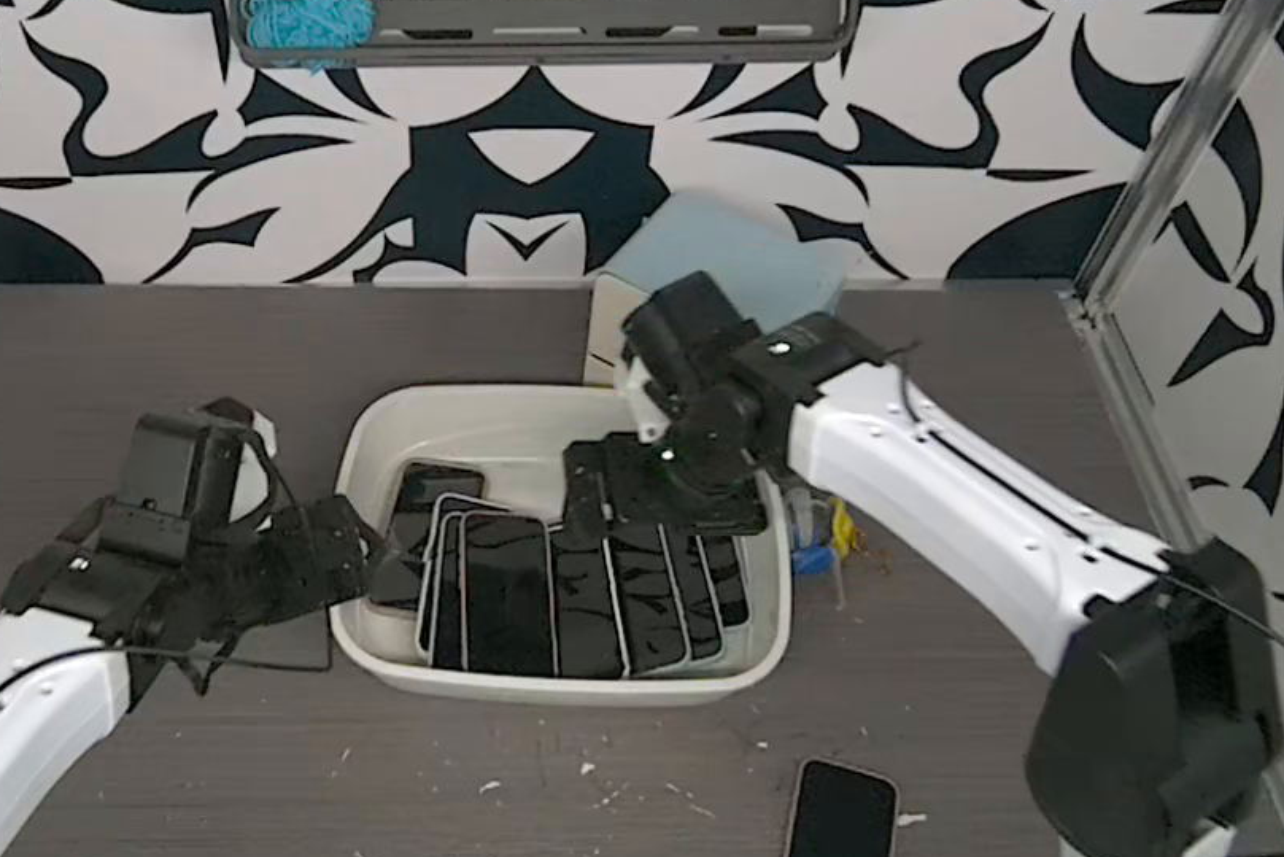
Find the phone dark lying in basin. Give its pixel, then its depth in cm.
(398, 552), 100.9 cm
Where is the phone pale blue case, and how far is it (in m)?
(661, 622), 0.952 m
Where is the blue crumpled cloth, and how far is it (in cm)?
(312, 21), 92.2 cm
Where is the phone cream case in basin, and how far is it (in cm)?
(502, 633), 93.4 cm
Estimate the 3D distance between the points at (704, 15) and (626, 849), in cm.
64.2
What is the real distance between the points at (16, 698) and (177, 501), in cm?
14.3
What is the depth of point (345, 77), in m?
1.08
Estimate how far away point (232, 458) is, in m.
0.67
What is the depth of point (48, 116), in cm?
110.2
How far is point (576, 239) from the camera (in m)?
1.21
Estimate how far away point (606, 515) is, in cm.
80.2
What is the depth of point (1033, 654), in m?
0.54
